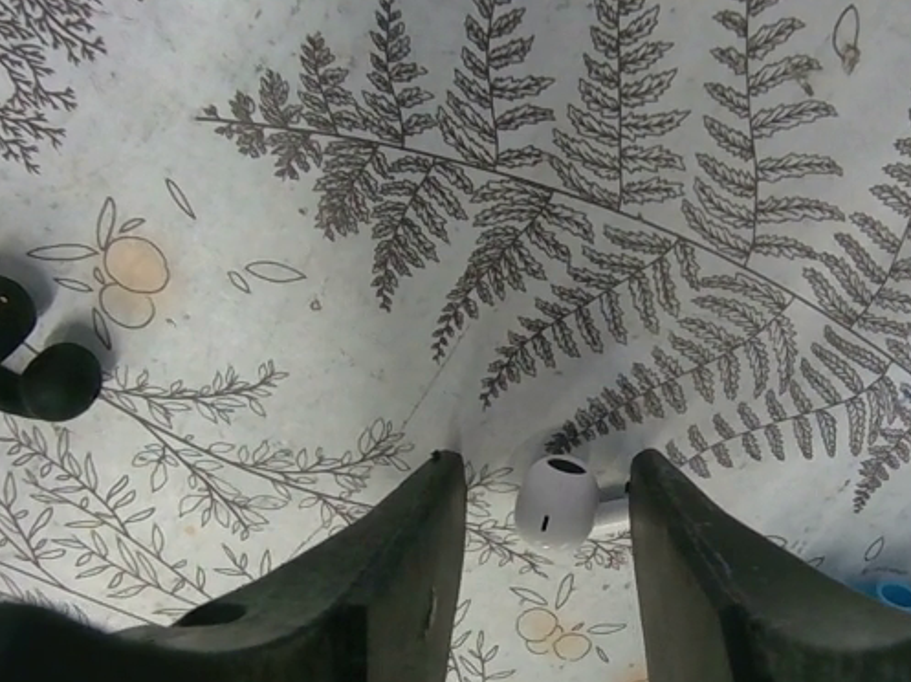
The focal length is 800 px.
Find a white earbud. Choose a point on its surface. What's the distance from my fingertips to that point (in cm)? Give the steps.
Where the fingertips would meet: pixel (545, 464), depth ~ 14.9 cm
White earbud: pixel (567, 508), depth ~ 14.8 cm
Ahead = object depth - fingertip depth = 14.8 - 14.9 = -0.1 cm
Right of the fingertips ~ 0.4 cm
Down from the fingertips ~ 0.8 cm
Total distance = sqrt(ahead**2 + right**2 + down**2) = sqrt((-0.1)**2 + 0.4**2 + 0.8**2) = 0.9 cm
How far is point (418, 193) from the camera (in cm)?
12.7
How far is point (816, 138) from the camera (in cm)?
12.9
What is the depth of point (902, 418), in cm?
15.5
